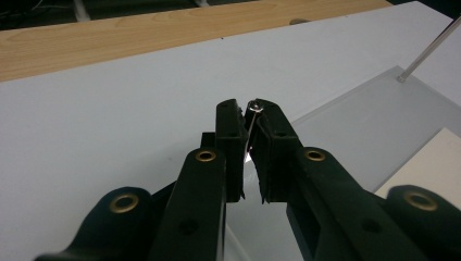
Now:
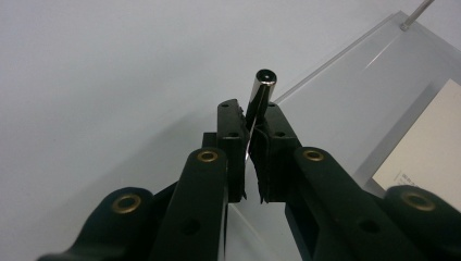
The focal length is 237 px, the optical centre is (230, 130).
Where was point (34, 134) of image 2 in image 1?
hidden
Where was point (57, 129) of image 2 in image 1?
hidden
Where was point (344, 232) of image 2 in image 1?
on the gripper
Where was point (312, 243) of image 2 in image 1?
on the gripper
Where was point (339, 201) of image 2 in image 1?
on the gripper
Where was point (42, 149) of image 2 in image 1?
hidden
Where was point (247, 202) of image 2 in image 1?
hidden
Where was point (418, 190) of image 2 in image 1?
on the gripper
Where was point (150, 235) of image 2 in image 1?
on the gripper
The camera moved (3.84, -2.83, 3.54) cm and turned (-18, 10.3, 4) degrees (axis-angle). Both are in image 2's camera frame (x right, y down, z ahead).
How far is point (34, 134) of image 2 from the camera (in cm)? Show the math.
In image 1: hidden, so can't triangulate
Depth by eye ≈ 10.3 cm
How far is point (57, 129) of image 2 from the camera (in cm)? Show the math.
In image 1: hidden, so can't triangulate
Depth by eye ≈ 10.6 cm
